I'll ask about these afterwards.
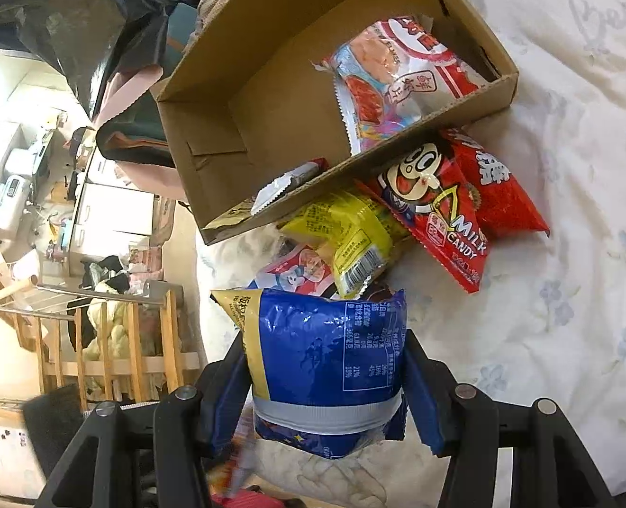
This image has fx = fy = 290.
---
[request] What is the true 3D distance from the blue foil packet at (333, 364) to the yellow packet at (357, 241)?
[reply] Around 4.4in, point to point.
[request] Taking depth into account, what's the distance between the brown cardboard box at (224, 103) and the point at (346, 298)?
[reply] My estimate is 11.8in.
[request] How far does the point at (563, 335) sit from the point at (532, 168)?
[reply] Looks like 4.3in.
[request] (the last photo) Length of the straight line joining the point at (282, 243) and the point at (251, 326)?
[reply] 8.8in or so.
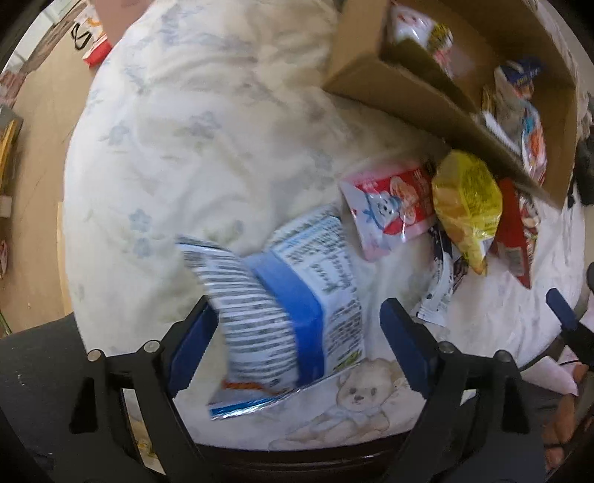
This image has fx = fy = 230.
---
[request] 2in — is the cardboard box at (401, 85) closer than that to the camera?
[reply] No
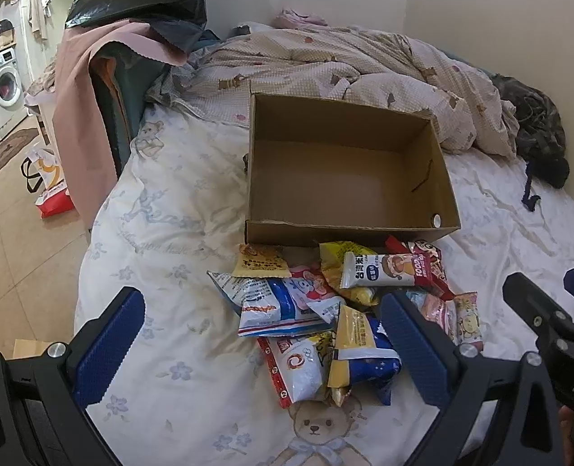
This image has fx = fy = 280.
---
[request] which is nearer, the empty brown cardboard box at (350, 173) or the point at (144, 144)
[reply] The nearer one is the empty brown cardboard box at (350, 173).
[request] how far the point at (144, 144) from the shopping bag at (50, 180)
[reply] Around 35.2in, point to point.
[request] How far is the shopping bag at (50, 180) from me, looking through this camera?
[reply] About 36.6in from the camera.
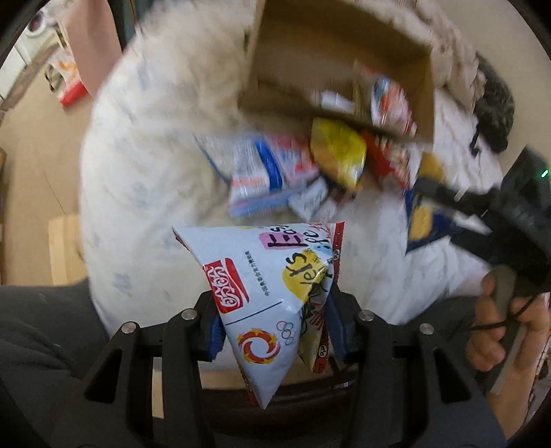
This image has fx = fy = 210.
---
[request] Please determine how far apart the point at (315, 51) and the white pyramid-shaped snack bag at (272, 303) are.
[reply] Approximately 14.5in.
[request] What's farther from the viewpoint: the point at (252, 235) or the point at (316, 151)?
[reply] Farther: the point at (316, 151)
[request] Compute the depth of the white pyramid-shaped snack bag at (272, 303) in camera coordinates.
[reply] The depth is 3.1in.
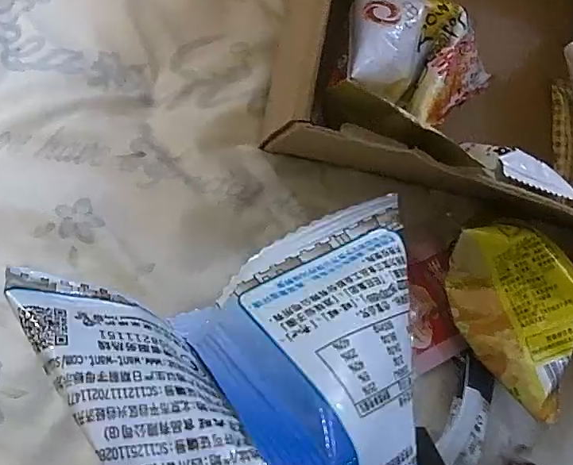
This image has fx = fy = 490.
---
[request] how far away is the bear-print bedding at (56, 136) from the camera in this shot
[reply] Close to 8.5in.
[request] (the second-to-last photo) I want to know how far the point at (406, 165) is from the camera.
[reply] That's 9.7in.
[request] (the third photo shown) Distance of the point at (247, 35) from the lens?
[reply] 27.6in.
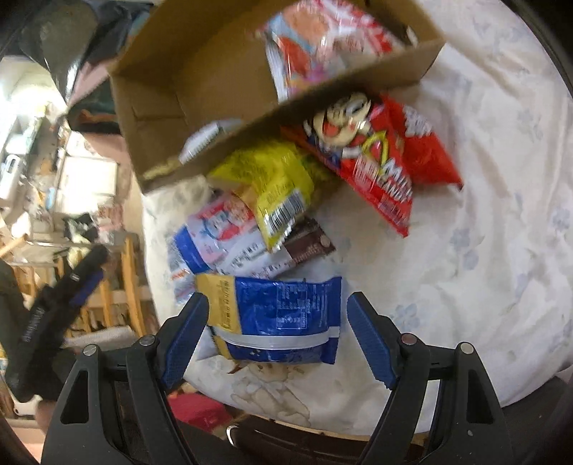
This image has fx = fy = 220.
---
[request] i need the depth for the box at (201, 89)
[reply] Approximately 9.0in.
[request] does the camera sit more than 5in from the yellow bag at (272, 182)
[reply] Yes
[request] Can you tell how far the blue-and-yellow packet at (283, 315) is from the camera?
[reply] It's roughly 5.5in from the lens.
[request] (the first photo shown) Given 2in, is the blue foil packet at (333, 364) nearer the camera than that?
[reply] No
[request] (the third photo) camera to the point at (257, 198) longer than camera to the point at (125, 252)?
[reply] Yes
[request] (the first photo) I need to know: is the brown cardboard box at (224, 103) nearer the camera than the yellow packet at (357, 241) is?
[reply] No
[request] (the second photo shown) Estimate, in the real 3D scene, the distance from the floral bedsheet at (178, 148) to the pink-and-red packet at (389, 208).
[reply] Approximately 6.1in.
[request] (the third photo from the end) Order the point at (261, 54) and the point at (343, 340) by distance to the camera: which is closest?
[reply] It's the point at (343, 340).
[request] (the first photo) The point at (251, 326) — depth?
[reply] It's roughly 3.7in from the lens.
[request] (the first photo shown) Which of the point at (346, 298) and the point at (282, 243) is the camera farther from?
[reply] The more distant is the point at (282, 243).
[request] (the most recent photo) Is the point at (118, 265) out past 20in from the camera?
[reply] Yes
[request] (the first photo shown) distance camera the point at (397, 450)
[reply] Its depth is about 7.2in.
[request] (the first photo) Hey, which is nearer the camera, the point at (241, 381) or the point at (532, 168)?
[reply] The point at (241, 381) is in front.
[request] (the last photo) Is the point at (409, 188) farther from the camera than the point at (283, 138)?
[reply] No
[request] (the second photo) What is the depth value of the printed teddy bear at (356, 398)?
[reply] The camera is 5.9in from the printed teddy bear at (356, 398).
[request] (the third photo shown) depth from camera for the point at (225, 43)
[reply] The depth is 28.2in.
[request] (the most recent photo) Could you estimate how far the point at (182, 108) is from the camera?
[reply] It's roughly 10.0in from the lens.
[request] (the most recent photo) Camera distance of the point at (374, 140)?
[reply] Close to 3.8in.
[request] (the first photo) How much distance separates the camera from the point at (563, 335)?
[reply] Depth: 4.8in.
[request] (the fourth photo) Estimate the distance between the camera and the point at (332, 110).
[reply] It's about 8.3in away.
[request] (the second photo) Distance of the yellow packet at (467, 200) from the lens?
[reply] Approximately 5.3in.
